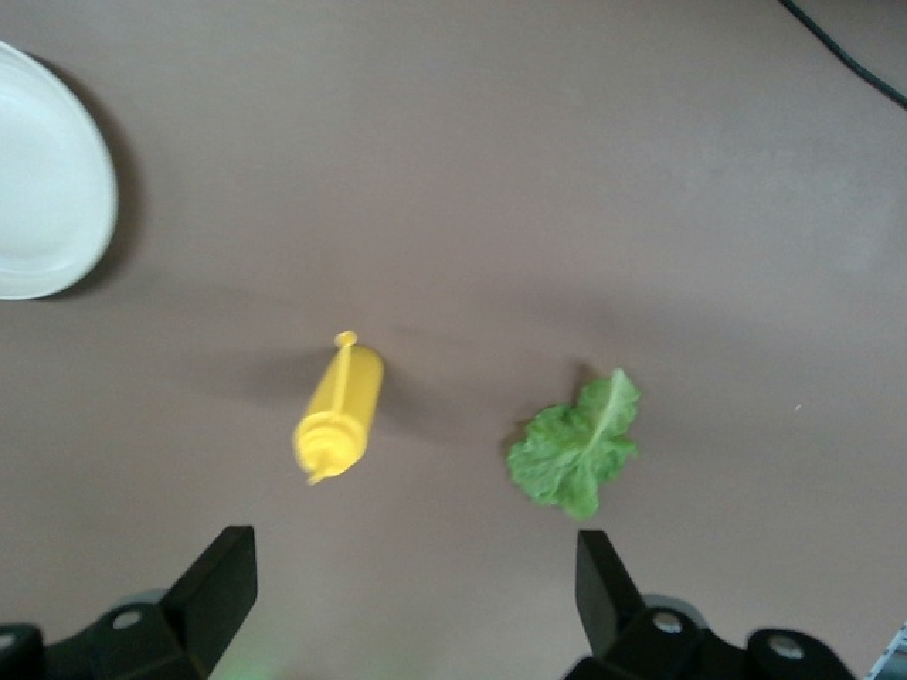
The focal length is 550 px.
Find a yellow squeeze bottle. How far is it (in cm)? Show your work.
Position in the image: (332, 431)
Edge pixels: (312, 399), (370, 425)
Size in pixels = sqrt((370 - 312)^2 + (425 - 399)^2) = 64 px
Real size ≈ 4.7 cm
Depth = focal length * real size / size in pixels = 550 * 4.7 / 64 = 40.4 cm
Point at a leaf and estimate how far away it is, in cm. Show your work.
Position in the image: (574, 449)
Edge pixels: (543, 410), (621, 467)
Size in pixels = sqrt((621 - 543)^2 + (467 - 410)^2) = 97 px
Real size ≈ 10.0 cm
Depth = focal length * real size / size in pixels = 550 * 10.0 / 97 = 56.7 cm
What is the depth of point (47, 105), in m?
0.419
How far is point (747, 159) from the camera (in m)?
0.460
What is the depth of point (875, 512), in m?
0.589
